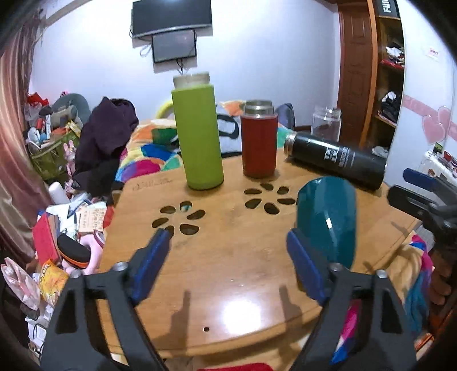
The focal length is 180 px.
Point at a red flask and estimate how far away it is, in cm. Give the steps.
Position in the image: (259, 140)
Opposite edges: (241, 140), (277, 139)
Size in the image = √((277 − 241)² + (140 − 139)²) = 36 px
True size ≈ 5.8 cm
Depth = focal length × true size / size in the image = 180 × 5.8 / 36 = 29.0 cm
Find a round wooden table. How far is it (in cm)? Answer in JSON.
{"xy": [228, 257], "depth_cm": 17.9}
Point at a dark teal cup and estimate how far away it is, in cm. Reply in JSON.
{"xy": [327, 220], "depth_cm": 12.8}
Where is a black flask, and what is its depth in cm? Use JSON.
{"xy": [334, 160], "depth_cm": 26.9}
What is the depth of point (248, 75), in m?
1.571
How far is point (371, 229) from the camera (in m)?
0.178
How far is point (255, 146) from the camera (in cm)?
27.1
